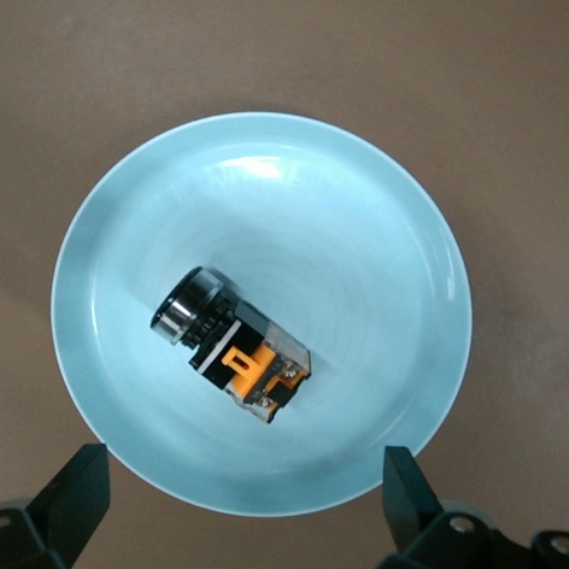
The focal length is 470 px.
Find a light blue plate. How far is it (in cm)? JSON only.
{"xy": [328, 238], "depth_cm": 21.0}
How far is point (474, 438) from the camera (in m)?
0.23
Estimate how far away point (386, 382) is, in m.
0.22
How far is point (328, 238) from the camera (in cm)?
21.0
